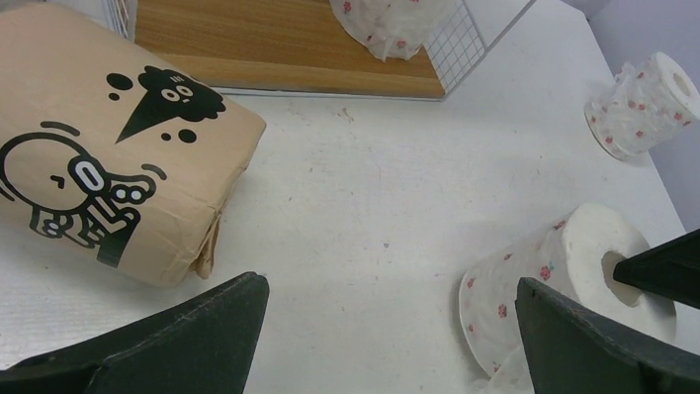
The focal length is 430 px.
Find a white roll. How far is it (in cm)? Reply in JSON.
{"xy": [649, 106], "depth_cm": 57.6}
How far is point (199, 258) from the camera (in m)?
0.230
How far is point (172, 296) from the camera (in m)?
0.257
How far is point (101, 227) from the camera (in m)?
0.186
